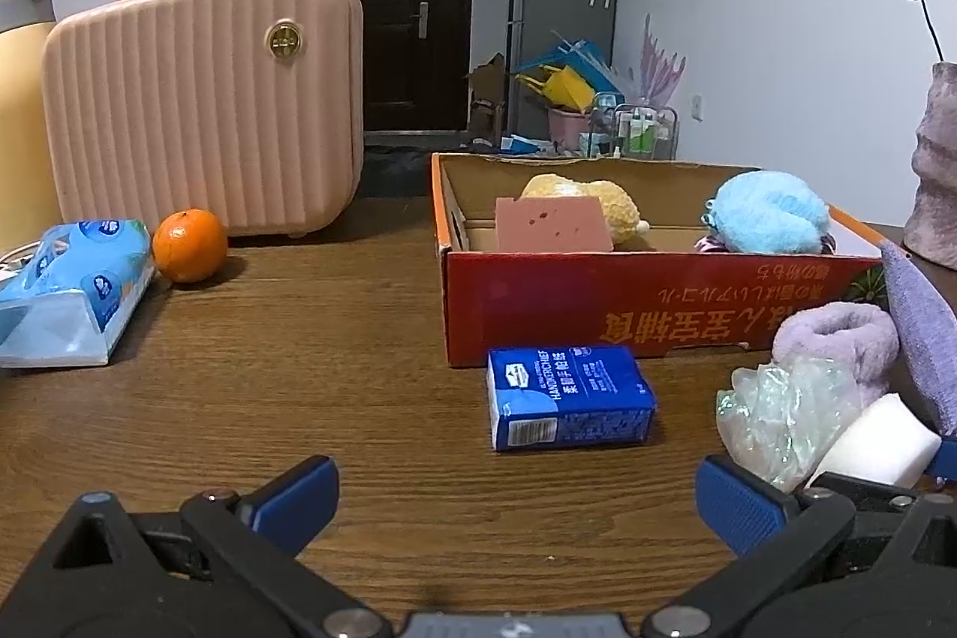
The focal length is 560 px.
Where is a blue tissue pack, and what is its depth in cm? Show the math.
Location: (573, 395)
Opposite edges: (489, 400), (651, 392)
Span in pixels = √((651 − 489)² + (400 − 392)²) = 162 px
Actual span ≈ 7.6 cm
Distance from the camera = focal length × actual span / span in pixels = 560 × 7.6 / 162 = 26.3 cm
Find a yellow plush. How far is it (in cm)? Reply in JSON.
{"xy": [624, 219], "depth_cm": 45.2}
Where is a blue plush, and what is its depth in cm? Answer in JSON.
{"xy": [765, 212], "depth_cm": 35.0}
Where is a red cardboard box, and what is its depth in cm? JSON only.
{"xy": [657, 297], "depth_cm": 30.7}
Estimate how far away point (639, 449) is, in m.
0.262
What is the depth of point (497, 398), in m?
0.252
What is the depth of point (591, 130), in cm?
222.7
